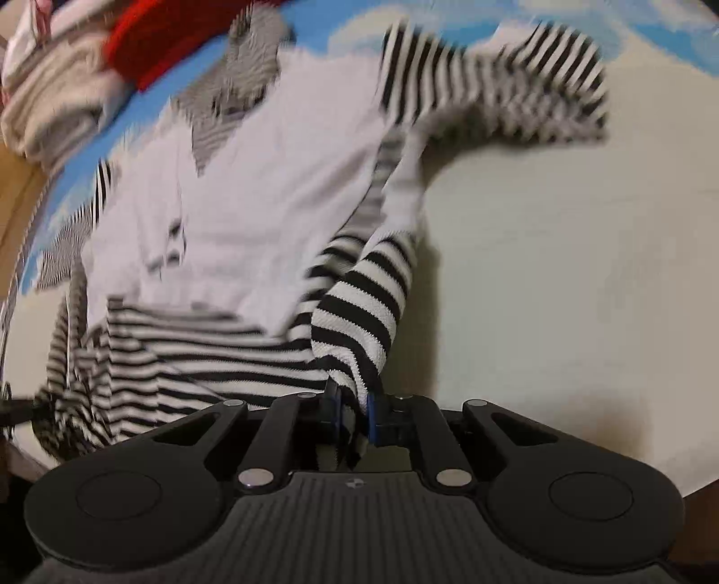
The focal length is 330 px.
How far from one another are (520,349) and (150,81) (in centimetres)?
102.4

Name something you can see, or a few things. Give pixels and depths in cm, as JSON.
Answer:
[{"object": "blue cloud-patterned cloth", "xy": [354, 27], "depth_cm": 37.4}]

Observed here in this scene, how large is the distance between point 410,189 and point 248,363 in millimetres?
167

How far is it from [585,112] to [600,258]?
0.13 meters

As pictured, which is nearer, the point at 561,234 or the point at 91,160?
the point at 561,234

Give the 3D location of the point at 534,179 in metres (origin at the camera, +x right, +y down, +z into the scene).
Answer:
(0.127, -0.087, 0.205)

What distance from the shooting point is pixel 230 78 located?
40.3 centimetres

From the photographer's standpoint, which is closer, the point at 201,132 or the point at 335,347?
the point at 335,347

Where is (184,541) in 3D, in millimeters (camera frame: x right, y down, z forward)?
(-27, 37, 37)

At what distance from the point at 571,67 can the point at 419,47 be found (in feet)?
0.50

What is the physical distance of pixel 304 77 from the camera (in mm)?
333

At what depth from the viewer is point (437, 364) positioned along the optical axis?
0.19m

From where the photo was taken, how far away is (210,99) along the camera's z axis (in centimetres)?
41.3

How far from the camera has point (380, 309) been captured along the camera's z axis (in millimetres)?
150

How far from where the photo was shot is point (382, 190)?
0.22 metres

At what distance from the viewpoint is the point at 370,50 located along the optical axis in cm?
33.1

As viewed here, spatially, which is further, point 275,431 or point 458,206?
point 458,206

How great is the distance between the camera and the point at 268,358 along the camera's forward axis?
0.23 metres
